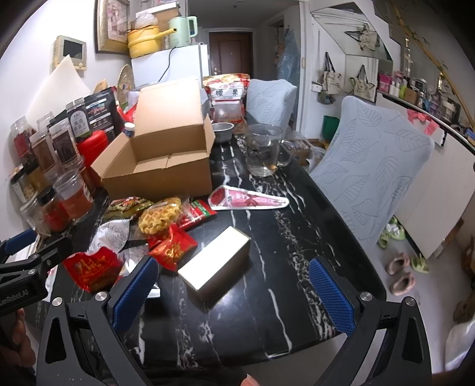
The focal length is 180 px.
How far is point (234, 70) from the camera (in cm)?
313.7
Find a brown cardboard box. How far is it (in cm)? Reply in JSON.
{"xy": [165, 161], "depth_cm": 51.2}
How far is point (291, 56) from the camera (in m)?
1.599
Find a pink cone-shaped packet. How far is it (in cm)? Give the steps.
Position in the image: (225, 197)
Endpoints: (208, 198), (278, 196)
Apparent size = √((278 − 208)² + (198 − 196)²) = 70 px
Physical size ≈ 14.5 cm
Distance = focal length × physical size / apparent size = 180 × 14.5 / 70 = 37.3 cm
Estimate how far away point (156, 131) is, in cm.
49.1
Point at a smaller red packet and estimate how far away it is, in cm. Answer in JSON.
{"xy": [178, 243], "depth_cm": 26.5}
